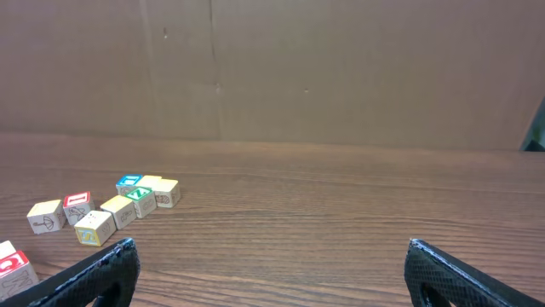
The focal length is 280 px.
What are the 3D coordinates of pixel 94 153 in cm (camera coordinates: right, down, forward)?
(-37.4, 0.1, 58.2)

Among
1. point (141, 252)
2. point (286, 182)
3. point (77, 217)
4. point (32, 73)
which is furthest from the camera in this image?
point (32, 73)

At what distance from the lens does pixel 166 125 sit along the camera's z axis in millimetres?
647

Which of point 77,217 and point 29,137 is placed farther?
point 29,137

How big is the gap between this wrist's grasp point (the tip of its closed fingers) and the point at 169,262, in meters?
0.270

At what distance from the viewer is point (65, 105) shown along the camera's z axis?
65.3 centimetres

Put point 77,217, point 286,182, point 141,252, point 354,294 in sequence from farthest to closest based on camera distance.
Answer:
point 286,182
point 77,217
point 141,252
point 354,294

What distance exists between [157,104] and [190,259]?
0.414 m

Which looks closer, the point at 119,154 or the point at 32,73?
the point at 119,154

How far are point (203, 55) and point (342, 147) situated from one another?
1.167 feet

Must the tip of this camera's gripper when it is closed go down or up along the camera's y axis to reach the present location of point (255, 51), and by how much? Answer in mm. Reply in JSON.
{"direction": "up", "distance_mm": 237}

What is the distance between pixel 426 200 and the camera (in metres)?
0.430

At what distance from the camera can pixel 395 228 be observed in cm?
37.4

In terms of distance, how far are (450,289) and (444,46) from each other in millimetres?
574

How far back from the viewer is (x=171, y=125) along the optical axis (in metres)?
0.645

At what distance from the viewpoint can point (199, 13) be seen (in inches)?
20.97

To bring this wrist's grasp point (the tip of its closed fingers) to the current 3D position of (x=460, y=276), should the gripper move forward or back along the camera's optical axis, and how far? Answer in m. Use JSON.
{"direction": "back", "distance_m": 0.027}

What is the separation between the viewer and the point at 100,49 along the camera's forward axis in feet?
1.916

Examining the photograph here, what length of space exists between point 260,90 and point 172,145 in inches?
9.10

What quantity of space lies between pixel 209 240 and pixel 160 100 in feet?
1.287

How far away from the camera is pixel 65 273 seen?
0.221ft

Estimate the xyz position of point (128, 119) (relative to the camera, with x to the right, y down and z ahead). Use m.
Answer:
(-0.335, -0.077, 0.650)

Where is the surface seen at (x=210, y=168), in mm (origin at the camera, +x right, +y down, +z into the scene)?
(-112, 30, 522)

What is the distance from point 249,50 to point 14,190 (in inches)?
18.79

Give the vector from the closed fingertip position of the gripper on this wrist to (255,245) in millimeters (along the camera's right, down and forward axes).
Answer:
(-19, 81, 251)

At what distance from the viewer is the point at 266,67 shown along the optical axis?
56.6 centimetres

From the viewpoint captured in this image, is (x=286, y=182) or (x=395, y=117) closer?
(x=286, y=182)
